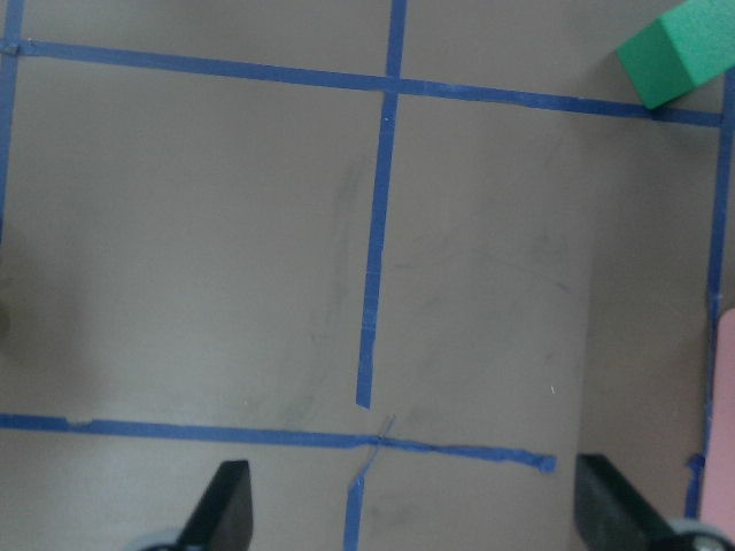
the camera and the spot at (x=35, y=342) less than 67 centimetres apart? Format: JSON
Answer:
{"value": true}
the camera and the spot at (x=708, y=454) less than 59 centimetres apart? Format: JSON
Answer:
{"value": true}
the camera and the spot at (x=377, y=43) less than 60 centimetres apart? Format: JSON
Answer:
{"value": true}
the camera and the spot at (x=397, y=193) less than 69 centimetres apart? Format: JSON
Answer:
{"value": true}
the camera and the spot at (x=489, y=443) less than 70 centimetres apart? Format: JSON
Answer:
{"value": true}
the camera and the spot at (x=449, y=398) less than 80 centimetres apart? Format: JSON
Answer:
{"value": true}
